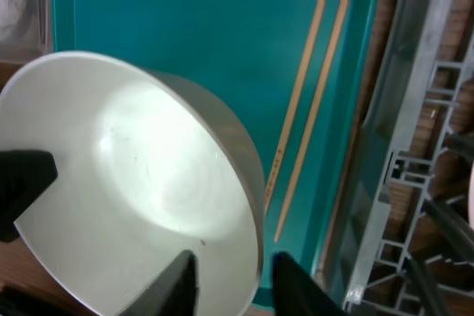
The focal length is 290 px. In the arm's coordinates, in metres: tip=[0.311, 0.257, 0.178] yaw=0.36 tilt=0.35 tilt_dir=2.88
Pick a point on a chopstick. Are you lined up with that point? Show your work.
Chopstick: pixel (319, 91)
Going straight down, the gripper lands at: (292, 157)
Gap right in the picture: about 0.020 m
Gap up in the picture: about 0.058 m
Picture right, in the arm's axes = (cos(yaw), sin(yaw)) = (cos(0.36), sin(0.36)) = (0.936, 0.352)
Picture up, in the arm's axes = (-sin(yaw), cos(yaw)) = (-0.352, 0.936)
Move = gap right * picture right + gap up * picture up = 0.020 * (0.936, 0.352) + 0.058 * (-0.352, 0.936) = (-0.002, 0.061) m
Target = tip + move = (0.311, 0.257) + (-0.002, 0.061) = (0.309, 0.318) m
Distance to move = sqrt((-0.002)^2 + 0.061^2) = 0.061 m
Lined up (within 0.02 m)? 0.061 >= 0.02, so no
